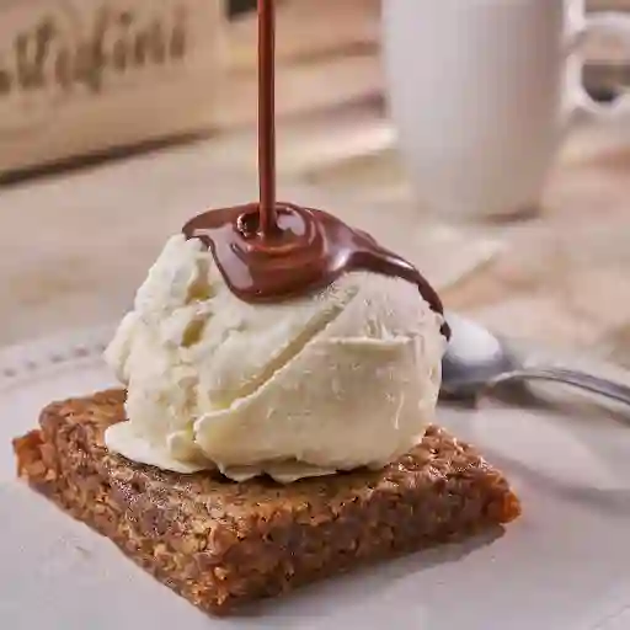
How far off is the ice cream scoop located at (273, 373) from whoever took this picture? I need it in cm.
39.1 centimetres.

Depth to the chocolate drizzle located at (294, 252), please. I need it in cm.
I'd say 39.4 centimetres.

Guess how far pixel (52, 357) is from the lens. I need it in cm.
Somewhere near 47.4 centimetres.

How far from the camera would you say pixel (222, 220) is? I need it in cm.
Pixel (222, 220) sits about 40.6 centimetres away.

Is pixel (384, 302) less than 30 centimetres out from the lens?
No

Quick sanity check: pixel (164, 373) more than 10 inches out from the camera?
Yes

